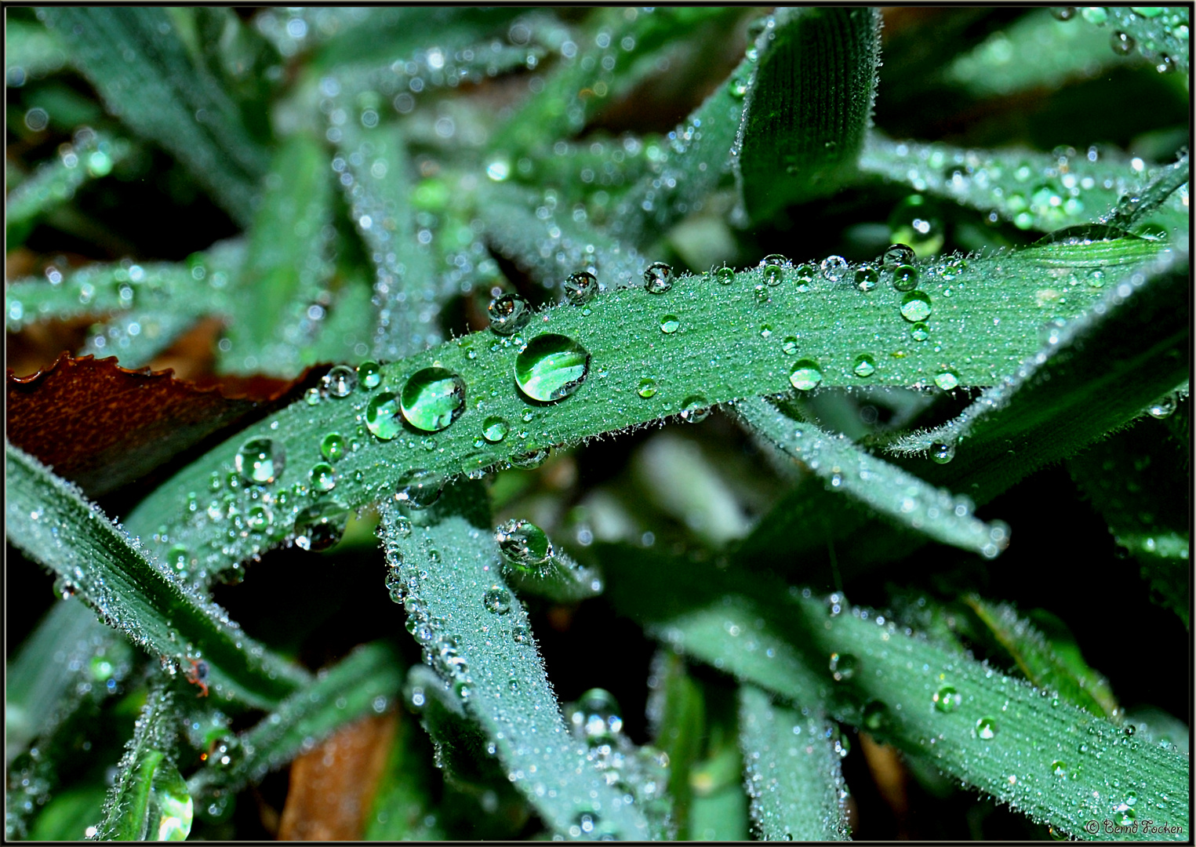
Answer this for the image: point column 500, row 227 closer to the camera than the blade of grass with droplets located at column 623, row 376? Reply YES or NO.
NO
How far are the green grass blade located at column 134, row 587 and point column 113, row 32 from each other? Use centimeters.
3.9 centimeters or so.
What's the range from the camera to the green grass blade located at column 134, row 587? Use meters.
It's 0.047 meters away.
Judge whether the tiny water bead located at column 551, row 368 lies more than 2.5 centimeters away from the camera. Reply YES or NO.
YES
